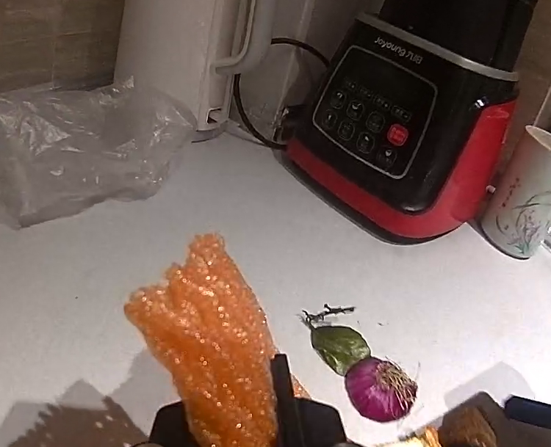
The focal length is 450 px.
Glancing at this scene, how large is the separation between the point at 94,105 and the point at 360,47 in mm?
260

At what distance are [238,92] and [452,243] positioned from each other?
0.298m

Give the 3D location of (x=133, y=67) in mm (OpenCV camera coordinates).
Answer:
(-154, -175, 462)

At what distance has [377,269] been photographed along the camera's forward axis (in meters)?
0.400

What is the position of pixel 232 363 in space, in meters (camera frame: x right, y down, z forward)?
(-0.011, 0.036, 0.112)

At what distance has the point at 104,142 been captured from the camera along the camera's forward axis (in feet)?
1.124

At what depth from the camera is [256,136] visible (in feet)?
1.774

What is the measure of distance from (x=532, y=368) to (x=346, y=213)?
24.2 centimetres

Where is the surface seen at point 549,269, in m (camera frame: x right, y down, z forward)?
(0.342, 0.050, 0.487)

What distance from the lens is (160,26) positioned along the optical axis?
1.407 feet

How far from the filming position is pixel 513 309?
40.4 centimetres

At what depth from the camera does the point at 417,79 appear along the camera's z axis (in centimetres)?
38.8

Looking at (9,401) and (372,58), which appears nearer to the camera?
(9,401)

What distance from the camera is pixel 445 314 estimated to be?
373 mm

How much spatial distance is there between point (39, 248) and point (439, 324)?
0.333m

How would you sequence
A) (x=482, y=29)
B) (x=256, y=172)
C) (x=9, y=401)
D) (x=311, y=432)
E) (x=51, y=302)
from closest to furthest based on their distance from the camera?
(x=311, y=432) < (x=9, y=401) < (x=51, y=302) < (x=482, y=29) < (x=256, y=172)

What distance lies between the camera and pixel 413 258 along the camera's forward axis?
1.408 ft

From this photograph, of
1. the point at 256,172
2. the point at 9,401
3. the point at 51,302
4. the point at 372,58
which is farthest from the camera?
the point at 256,172

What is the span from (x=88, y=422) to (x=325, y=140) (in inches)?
13.70

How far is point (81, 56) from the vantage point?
0.509 metres

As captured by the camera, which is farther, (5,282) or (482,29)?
(482,29)

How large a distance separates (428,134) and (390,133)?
0.038 metres
